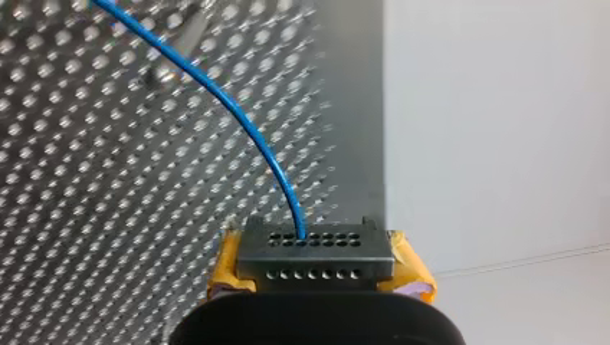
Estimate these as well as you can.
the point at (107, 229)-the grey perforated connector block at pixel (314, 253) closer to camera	the grey perforated connector block at pixel (314, 253)
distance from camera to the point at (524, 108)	39 cm
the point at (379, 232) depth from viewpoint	12 cm
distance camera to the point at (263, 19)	32 cm
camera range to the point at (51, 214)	38 cm
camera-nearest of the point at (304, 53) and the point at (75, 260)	the point at (304, 53)
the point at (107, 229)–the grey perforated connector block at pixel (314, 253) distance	33 cm
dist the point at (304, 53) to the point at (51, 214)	26 cm
